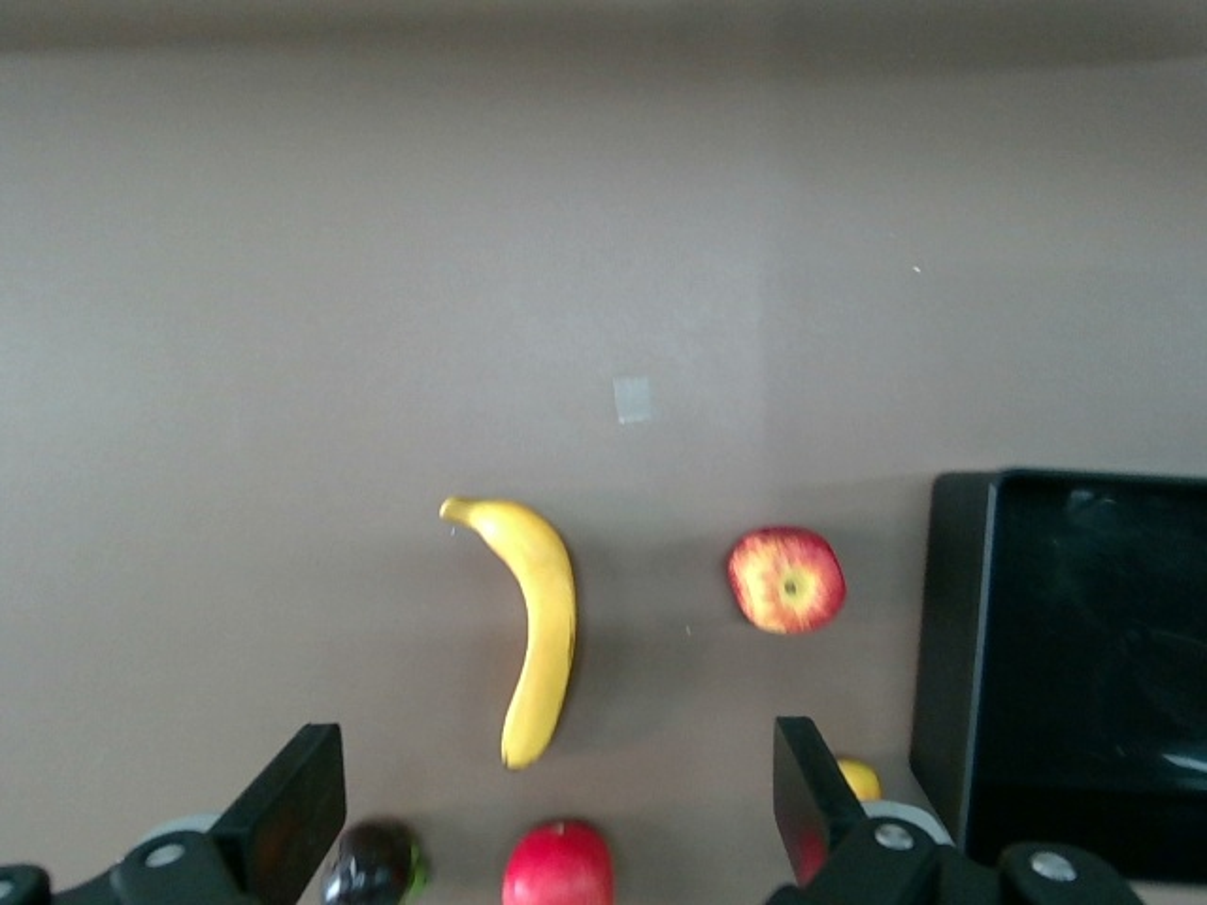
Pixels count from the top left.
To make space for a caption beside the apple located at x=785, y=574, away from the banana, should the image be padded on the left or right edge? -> Right.
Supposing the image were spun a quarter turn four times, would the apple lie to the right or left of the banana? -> Right.
